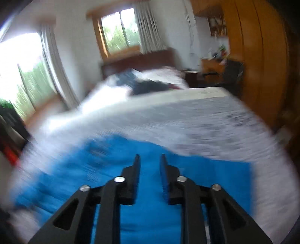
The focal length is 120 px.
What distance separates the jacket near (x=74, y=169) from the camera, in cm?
33.0 cm
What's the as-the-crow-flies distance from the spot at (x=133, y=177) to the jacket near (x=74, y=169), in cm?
36.9 cm
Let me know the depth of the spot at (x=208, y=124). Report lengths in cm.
40.4 cm
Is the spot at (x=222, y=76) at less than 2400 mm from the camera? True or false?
True
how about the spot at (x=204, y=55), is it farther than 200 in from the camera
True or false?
False
